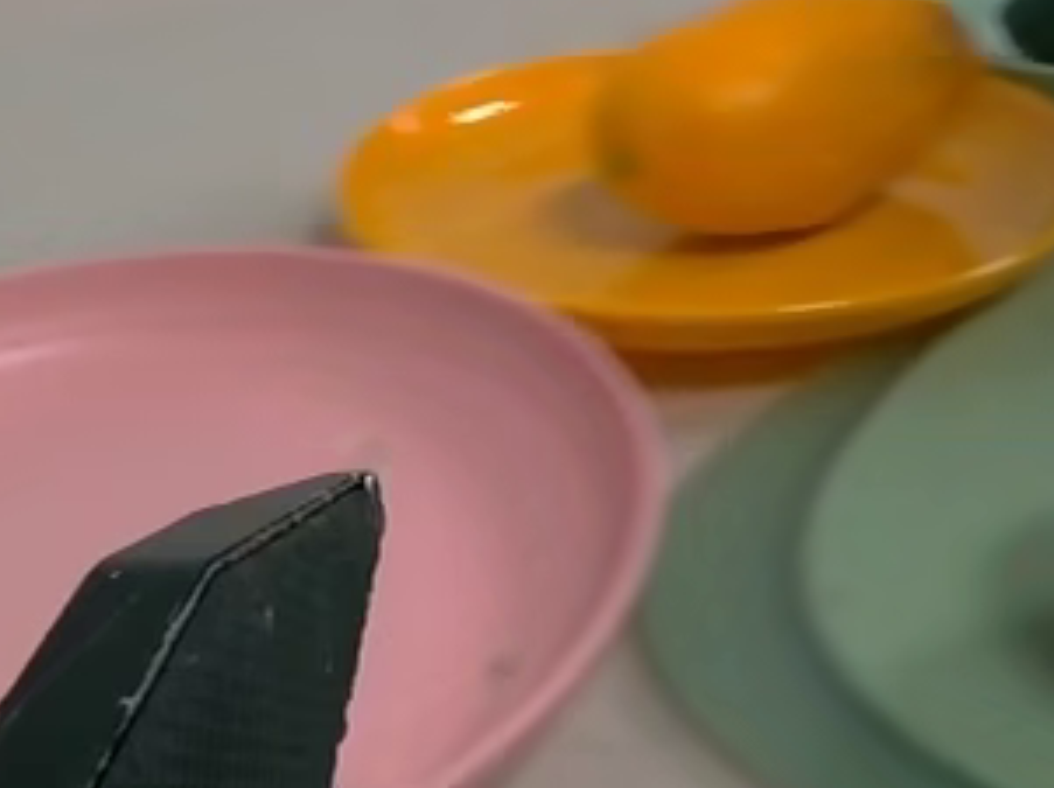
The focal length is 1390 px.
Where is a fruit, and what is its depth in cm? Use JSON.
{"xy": [754, 120], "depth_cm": 32.0}
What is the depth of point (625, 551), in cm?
20.9
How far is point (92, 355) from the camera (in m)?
0.292
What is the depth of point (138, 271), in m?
0.300
